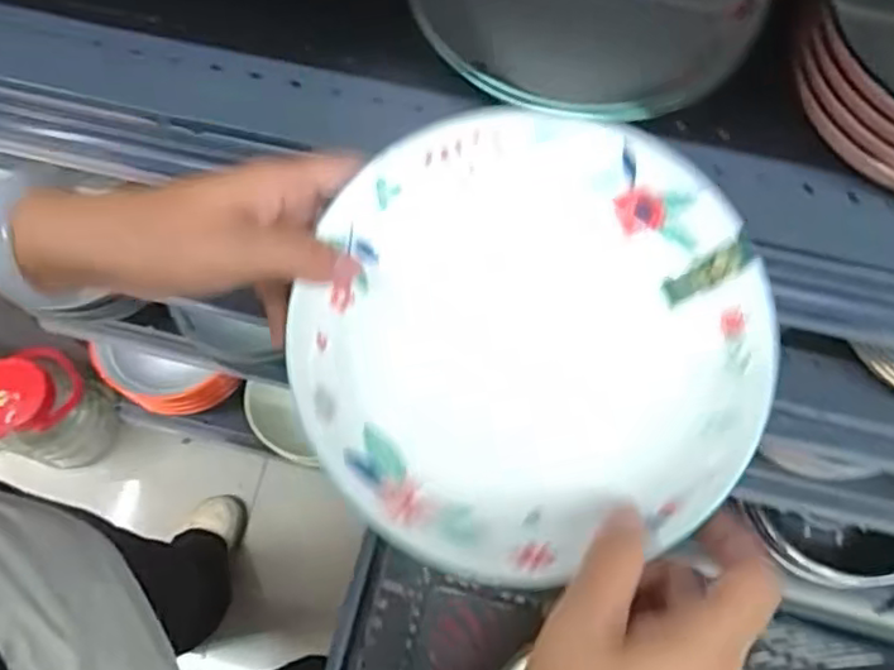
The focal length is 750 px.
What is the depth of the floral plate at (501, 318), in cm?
32.8
